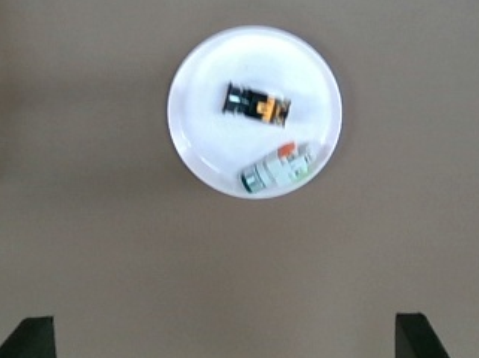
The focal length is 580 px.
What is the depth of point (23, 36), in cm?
61.9
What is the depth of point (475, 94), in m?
0.620
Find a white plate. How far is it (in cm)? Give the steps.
Location: (264, 60)
Endpoints: (167, 112), (340, 112)
Size in the image = 340 - 167 = 173 px
Actual size: about 18.5 cm
Distance = focal length * actual size / size in the image = 580 * 18.5 / 173 = 62.0 cm
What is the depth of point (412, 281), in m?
0.671
